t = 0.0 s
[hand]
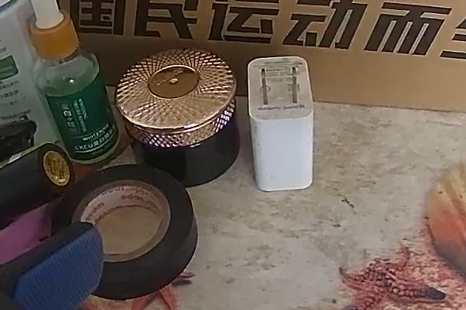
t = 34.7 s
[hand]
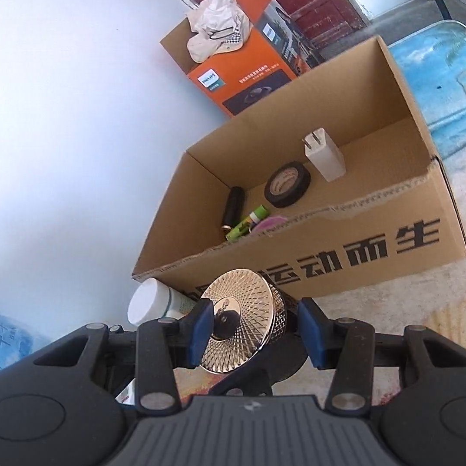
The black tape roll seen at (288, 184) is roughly 0.06 m across.
